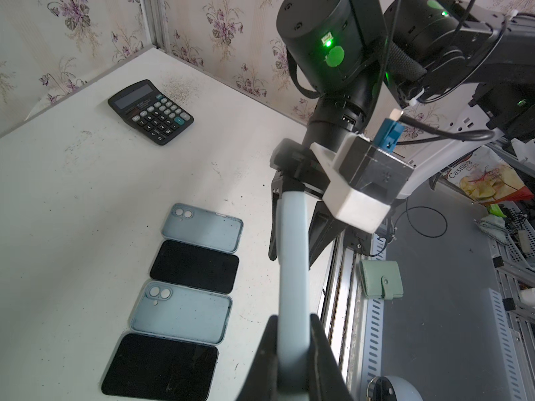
Give the horizontal direction the calculator has to move in to be centred in the image. right
Does the calculator lie closer to the camera than the phone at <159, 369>, or farther from it? farther
Right or left? Which way must the phone be moved for it to appear horizontally centred in the photo? right
In this photo, would you say the calculator is down or up from the pale blue case at <190, 315>? up
